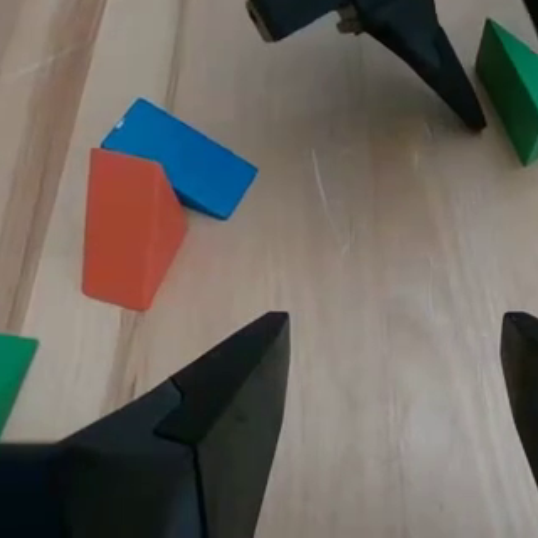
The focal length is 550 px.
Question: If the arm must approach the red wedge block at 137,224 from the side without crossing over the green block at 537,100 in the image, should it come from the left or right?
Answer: Left

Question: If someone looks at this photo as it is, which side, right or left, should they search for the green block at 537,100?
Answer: Right

